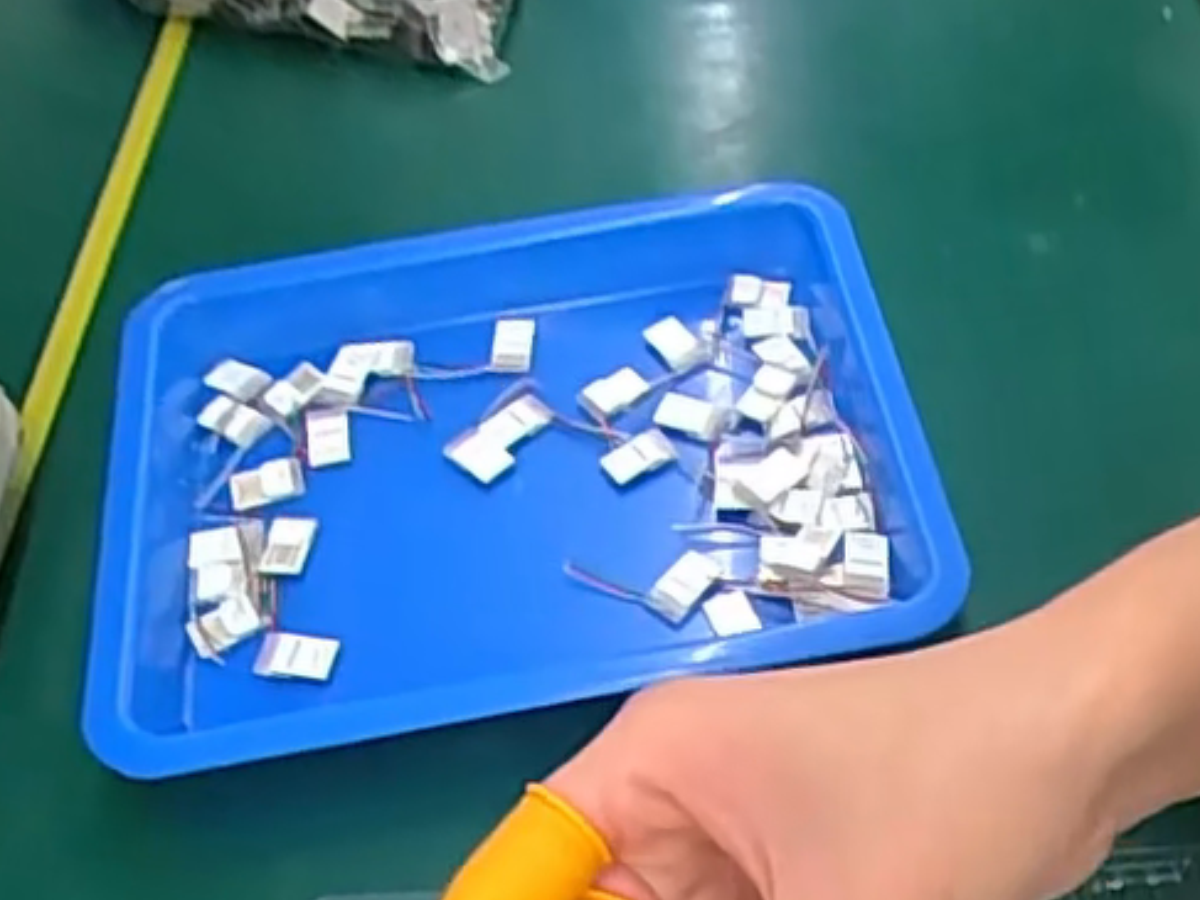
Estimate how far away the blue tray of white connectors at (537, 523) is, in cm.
39.2
